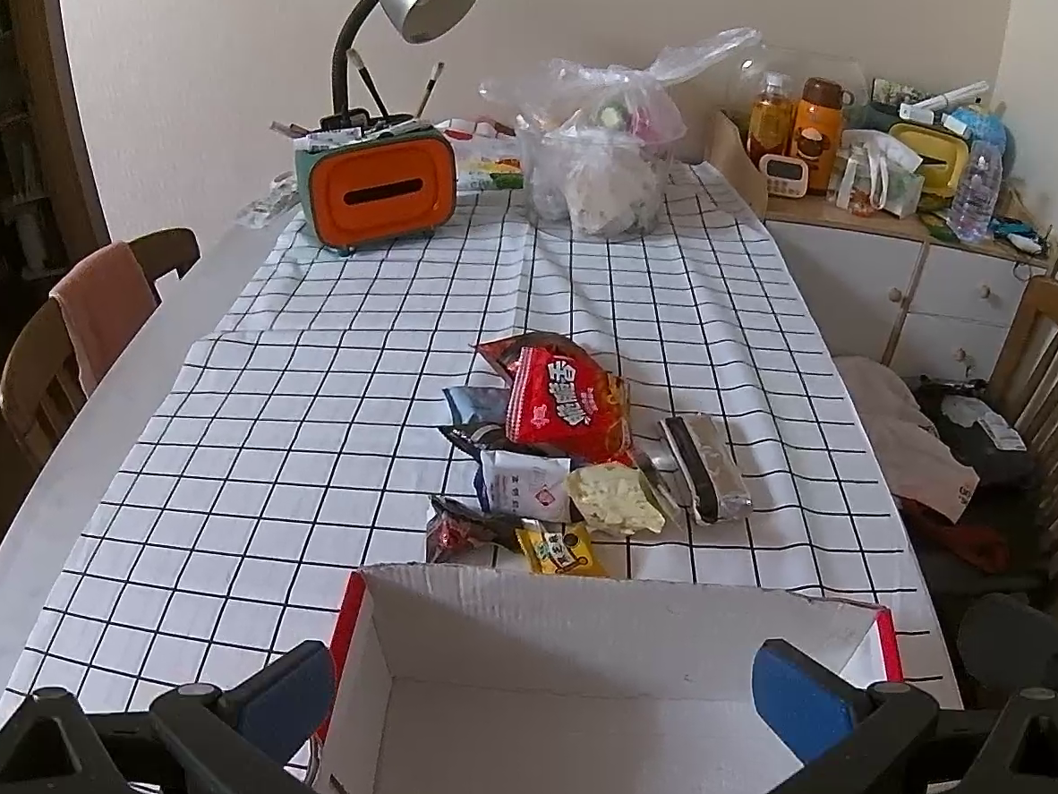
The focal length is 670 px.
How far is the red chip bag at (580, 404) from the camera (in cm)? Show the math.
Physical size: about 9.1 cm
Edges: (511, 395), (626, 411)
Size in the image = sqrt((626 - 511)^2 + (411 - 395)^2) = 116 px
Depth = focal length * physical size / size in the image = 670 * 9.1 / 116 = 52.6 cm
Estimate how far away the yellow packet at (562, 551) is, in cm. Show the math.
Physical size: about 4.7 cm
Edges: (524, 555), (594, 549)
Size in the image = sqrt((594 - 524)^2 + (555 - 549)^2) = 70 px
Depth = focal length * physical size / size in the image = 670 * 4.7 / 70 = 45.0 cm
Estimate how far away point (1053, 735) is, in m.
0.068
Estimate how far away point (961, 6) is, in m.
0.825
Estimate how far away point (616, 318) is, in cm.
68.9
